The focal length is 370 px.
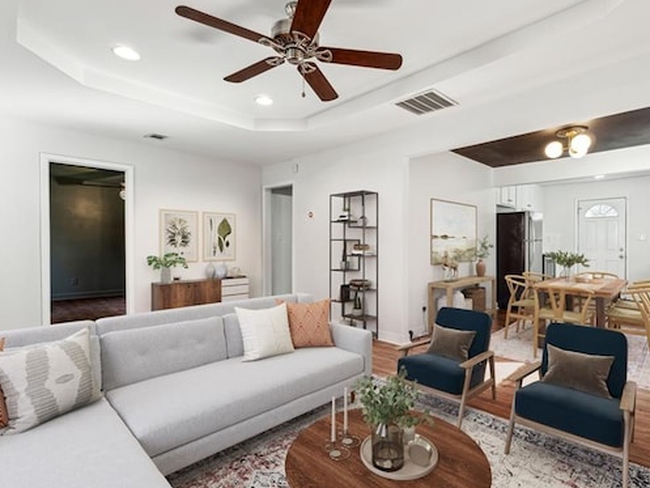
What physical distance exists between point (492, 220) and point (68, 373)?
690cm

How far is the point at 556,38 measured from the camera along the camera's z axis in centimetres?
250

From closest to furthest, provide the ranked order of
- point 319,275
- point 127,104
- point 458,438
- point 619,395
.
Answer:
point 458,438, point 619,395, point 127,104, point 319,275

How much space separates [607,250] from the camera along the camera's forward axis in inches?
299

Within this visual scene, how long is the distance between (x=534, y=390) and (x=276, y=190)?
5670 millimetres

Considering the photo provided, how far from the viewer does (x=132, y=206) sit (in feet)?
17.7

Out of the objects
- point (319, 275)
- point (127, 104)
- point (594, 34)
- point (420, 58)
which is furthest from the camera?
point (319, 275)

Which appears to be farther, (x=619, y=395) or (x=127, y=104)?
(x=127, y=104)

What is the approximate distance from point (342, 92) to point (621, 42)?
2.38 meters

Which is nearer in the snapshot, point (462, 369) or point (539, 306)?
point (462, 369)

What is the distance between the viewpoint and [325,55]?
2273 millimetres

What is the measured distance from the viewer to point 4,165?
449cm

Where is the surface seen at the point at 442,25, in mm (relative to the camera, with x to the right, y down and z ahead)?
(854, -1568, 2622)

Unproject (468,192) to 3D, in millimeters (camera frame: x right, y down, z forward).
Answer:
(2544, -893, 6299)

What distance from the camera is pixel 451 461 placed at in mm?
1542

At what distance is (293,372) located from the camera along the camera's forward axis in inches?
102

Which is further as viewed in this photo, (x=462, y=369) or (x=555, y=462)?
(x=462, y=369)

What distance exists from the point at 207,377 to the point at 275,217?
4839 mm

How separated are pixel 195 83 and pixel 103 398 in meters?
2.87

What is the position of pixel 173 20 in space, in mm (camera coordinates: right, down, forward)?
(-1038, -1549, 2703)

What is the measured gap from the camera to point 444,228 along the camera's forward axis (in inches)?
222

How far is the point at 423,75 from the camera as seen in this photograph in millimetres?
3352

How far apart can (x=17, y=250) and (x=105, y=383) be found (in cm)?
314
